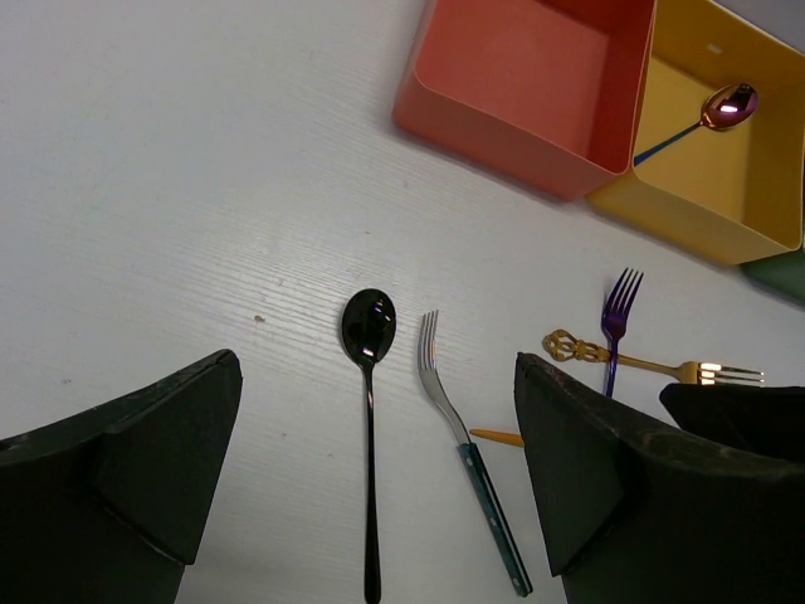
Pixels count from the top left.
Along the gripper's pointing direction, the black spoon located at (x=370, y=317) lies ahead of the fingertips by 12.6 cm.
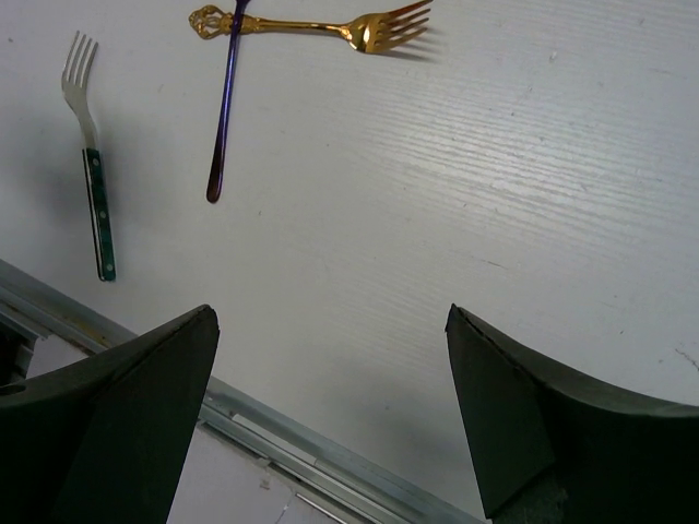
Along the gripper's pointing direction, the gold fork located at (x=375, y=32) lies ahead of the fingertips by 22.5 cm.
